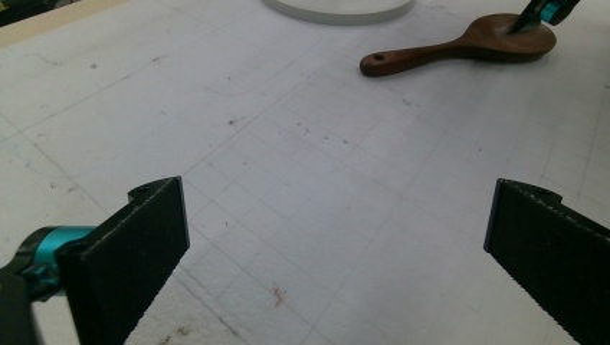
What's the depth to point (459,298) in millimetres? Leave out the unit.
166
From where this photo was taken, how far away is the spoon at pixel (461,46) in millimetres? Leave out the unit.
305
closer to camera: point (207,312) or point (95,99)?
point (207,312)
